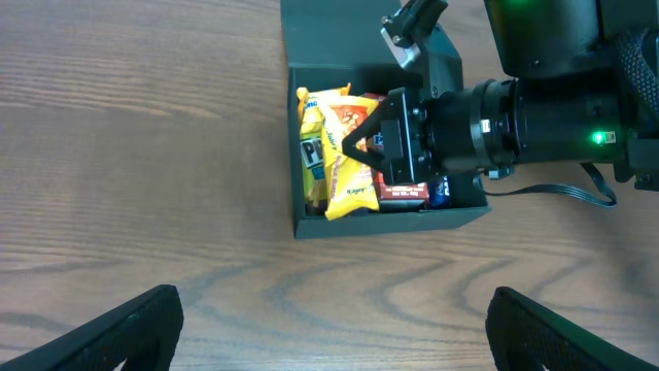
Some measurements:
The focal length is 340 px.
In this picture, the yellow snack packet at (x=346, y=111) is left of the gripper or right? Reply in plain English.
Right, judging by the image.
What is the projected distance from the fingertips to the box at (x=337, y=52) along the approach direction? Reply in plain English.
Approximately 14.7 inches.
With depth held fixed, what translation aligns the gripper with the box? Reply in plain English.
Adjust 0.2 inches to the right and 1.5 inches up.
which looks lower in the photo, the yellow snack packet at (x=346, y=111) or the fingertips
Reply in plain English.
The fingertips are lower in the photo.
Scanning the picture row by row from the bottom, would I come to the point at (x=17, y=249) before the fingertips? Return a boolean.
False.
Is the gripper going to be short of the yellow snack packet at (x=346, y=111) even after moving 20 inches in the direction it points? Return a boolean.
False
